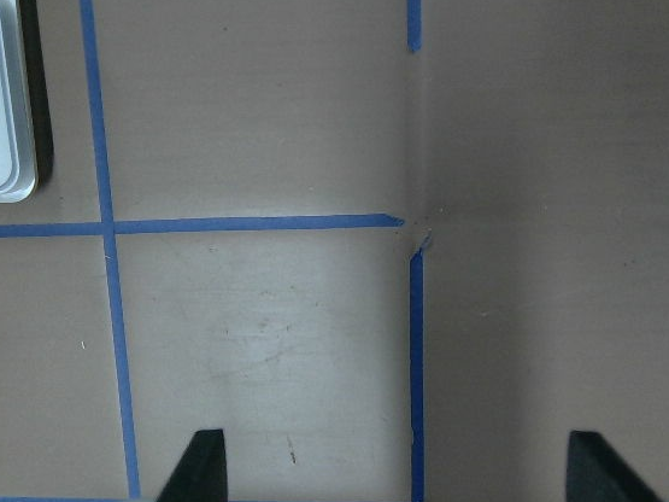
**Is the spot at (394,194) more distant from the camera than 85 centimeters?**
no

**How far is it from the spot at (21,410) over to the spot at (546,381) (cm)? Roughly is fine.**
44 centimeters

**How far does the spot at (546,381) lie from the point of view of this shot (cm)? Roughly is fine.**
44 centimeters

